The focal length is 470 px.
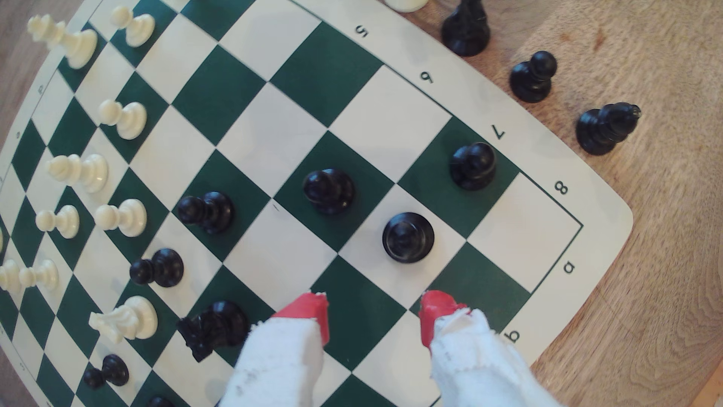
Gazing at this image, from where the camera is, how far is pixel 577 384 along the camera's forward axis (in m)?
0.177

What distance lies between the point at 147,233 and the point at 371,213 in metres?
0.107

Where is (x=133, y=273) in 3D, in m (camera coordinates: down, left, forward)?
(0.025, 0.101, 0.165)

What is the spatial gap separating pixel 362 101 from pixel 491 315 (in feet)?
0.336

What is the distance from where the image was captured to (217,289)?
0.191m

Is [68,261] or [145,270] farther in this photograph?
[68,261]

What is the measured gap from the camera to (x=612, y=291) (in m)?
0.178

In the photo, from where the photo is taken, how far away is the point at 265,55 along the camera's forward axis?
0.193 meters

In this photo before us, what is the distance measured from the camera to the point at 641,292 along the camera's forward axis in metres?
0.176

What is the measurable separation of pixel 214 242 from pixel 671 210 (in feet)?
0.686

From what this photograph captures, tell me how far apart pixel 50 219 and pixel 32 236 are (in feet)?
0.177

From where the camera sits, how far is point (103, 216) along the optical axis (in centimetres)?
16.8

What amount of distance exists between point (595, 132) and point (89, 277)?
0.255m

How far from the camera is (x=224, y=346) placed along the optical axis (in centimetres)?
17.7

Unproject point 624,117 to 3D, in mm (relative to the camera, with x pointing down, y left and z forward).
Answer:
(-35, -88, 143)

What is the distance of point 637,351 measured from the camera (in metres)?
0.175

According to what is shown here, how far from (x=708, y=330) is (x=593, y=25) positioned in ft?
0.546

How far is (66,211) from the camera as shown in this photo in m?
0.194

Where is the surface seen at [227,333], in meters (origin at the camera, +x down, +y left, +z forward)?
(0.049, 0.062, 0.174)
